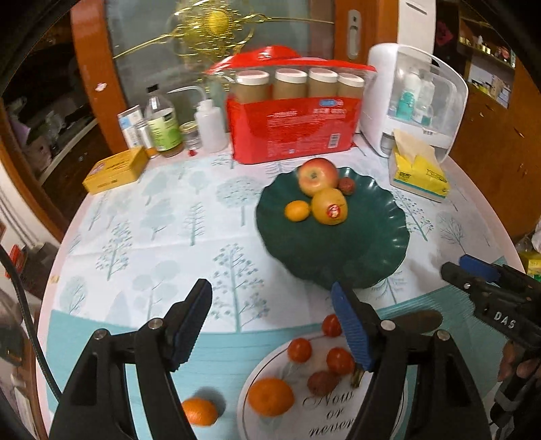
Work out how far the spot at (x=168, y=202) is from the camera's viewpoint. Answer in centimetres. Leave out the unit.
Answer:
36.8
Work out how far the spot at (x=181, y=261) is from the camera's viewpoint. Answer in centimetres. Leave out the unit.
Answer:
28.7
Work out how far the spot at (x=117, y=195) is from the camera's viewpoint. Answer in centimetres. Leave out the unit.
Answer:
39.8
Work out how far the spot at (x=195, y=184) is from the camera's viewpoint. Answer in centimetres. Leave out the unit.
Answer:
39.6
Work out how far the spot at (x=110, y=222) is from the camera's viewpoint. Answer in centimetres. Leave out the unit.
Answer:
34.6
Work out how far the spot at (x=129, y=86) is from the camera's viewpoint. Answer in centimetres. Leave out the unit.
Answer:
38.1
